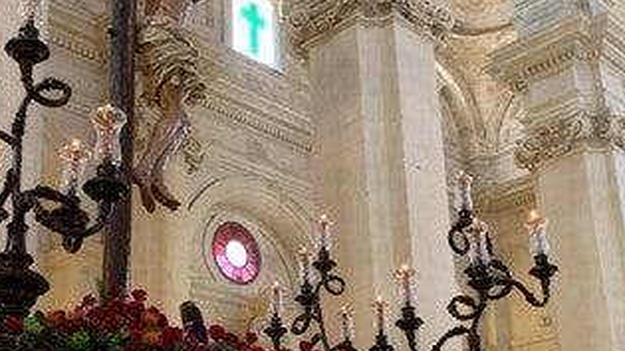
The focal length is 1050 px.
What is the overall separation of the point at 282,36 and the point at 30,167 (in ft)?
44.9

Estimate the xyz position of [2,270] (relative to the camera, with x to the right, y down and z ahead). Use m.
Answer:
(-1.05, 0.32, 3.56)

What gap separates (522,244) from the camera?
20544mm

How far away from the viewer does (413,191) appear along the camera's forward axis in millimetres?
8891

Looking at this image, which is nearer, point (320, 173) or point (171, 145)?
point (171, 145)

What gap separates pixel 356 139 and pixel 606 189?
4.80 meters

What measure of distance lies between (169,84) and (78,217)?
1.46 meters

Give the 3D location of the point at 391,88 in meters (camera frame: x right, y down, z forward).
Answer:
(0.70, -0.77, 9.25)

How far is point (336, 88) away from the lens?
9.44 m

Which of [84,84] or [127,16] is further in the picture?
[84,84]

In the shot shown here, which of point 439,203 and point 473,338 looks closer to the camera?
point 473,338

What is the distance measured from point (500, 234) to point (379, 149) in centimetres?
1250

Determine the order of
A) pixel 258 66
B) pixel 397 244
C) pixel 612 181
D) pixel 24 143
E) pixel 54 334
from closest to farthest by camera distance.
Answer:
pixel 54 334 → pixel 24 143 → pixel 397 244 → pixel 612 181 → pixel 258 66

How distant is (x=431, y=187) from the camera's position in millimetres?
9072

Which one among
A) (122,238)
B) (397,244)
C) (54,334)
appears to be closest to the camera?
(54,334)

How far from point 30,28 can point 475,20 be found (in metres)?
19.3

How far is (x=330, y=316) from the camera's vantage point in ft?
30.2

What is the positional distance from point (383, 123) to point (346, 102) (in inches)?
16.2

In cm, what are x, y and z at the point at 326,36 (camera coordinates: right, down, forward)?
(13, -128, 967)

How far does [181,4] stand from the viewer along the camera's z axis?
5181 millimetres

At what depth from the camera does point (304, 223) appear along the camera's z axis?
57.1ft

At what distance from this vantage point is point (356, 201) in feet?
29.2

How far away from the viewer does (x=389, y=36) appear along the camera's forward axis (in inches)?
370
